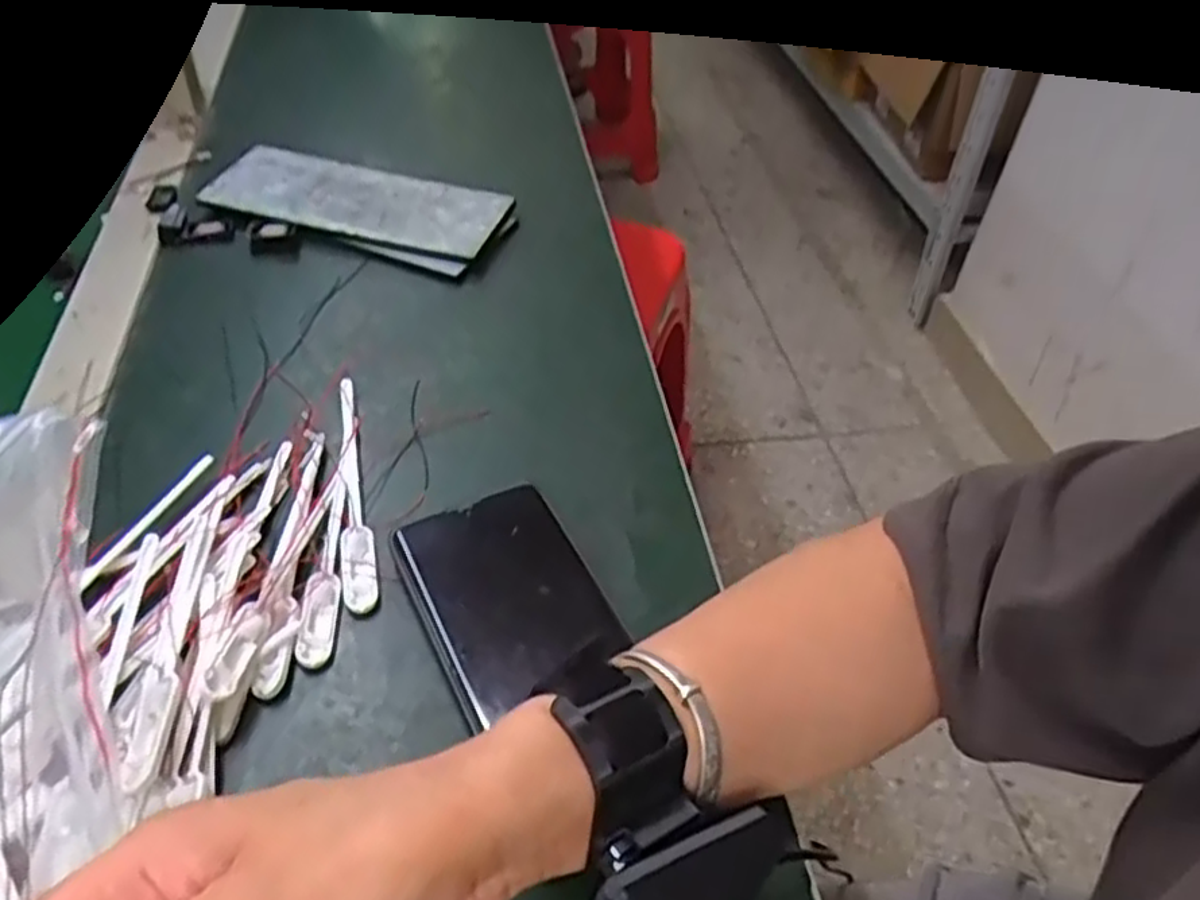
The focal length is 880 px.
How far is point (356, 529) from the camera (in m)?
0.424
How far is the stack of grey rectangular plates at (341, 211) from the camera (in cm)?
60.9
